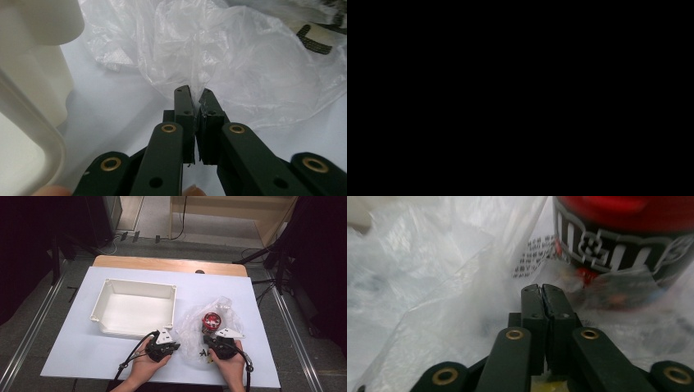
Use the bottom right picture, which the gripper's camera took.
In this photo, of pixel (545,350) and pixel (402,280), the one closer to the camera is pixel (545,350).
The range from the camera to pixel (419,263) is 16 centimeters.
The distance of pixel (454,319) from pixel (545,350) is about 6 centimeters.
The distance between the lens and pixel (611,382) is 5 centimeters.
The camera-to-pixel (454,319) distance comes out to 12 centimeters.
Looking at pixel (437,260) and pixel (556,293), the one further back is pixel (437,260).
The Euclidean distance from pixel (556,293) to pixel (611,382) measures 5 centimeters.
